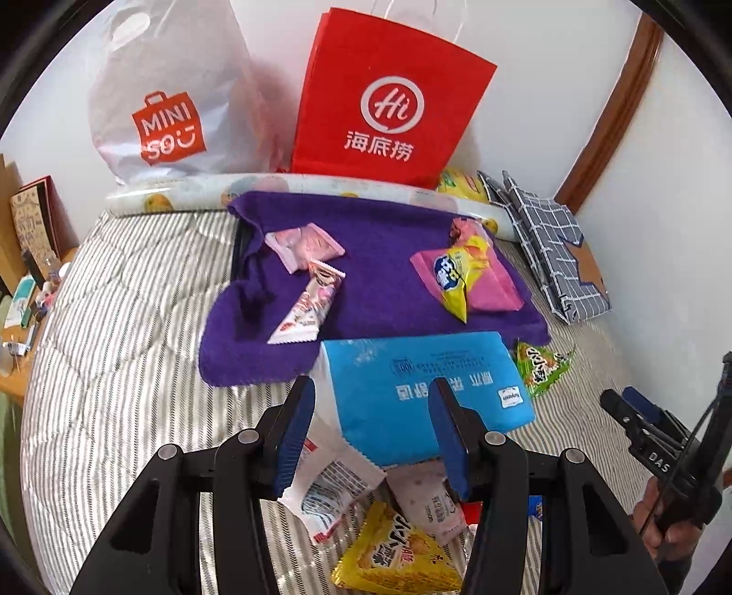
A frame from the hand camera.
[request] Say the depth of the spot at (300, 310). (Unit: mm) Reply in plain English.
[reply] Looking through the camera, the spot at (300, 310) is about 209 mm away.
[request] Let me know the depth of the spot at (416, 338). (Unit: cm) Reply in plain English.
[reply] The spot at (416, 338) lies at roughly 19.6 cm from the camera.
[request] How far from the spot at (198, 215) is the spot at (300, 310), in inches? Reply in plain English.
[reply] A straight line from the spot at (300, 310) to the spot at (198, 215) would be 8.6 in long.
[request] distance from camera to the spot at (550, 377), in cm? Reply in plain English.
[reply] From the viewpoint of this photo, the spot at (550, 377) is 24.9 cm away.
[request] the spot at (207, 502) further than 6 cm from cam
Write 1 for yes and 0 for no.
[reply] 1
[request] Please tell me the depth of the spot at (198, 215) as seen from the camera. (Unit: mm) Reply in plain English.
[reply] In this image, the depth of the spot at (198, 215) is roughly 291 mm.
